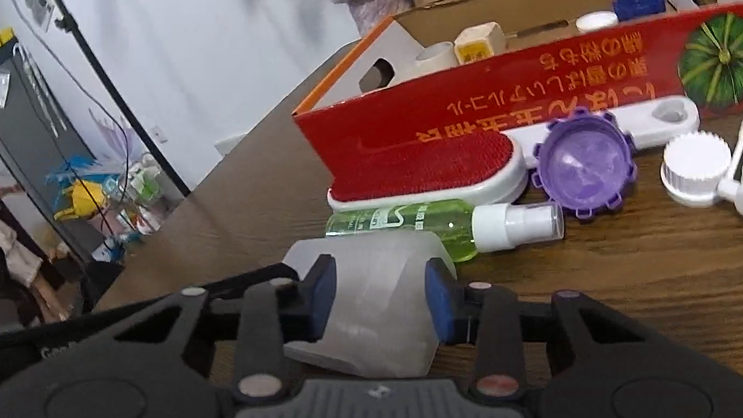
Along the camera's viewing axis, the white cap located at (x=502, y=226) is seven inches out.
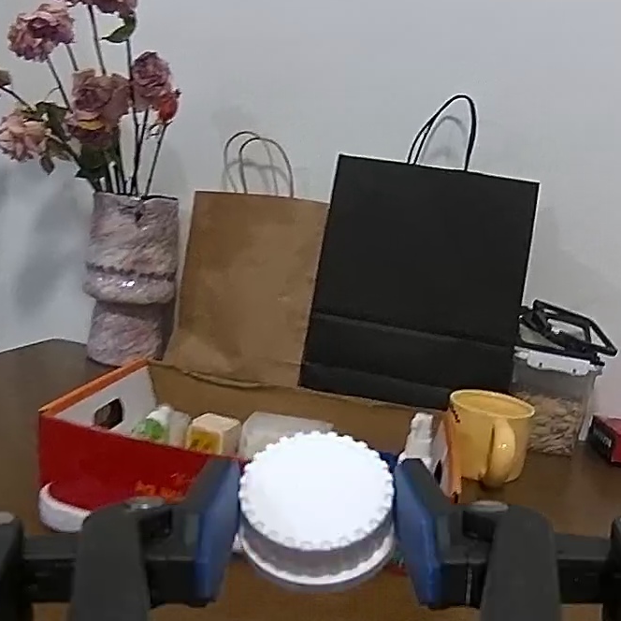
Along the camera's viewing axis, the white ribbed cap located at (x=317, y=494) is five inches out.
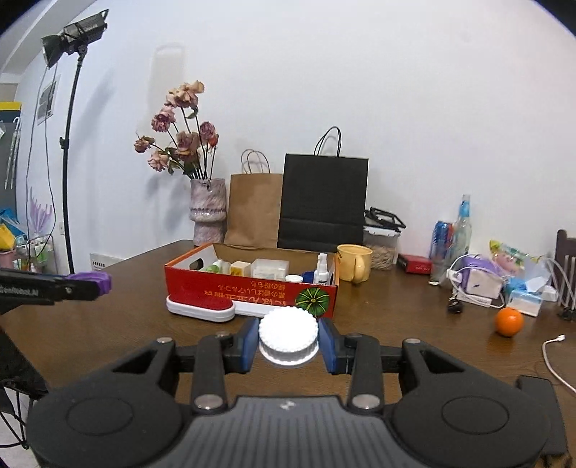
Along the camera's viewing axis, the white ribbed cap located at (x=288, y=330) is five inches out.
